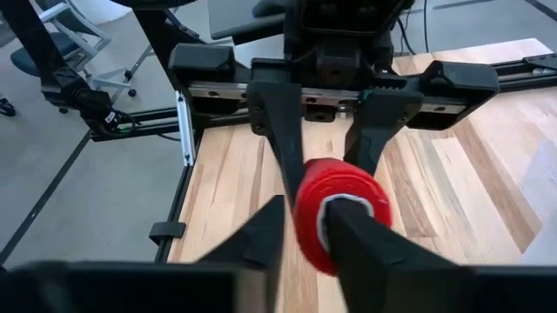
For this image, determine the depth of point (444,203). roughly 0.429 m
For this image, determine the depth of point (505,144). roughly 0.480 m
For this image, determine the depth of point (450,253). roughly 0.379 m
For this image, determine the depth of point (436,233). roughly 0.400 m
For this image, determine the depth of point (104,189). roughly 1.856 m
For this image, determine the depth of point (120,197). roughly 1.780 m
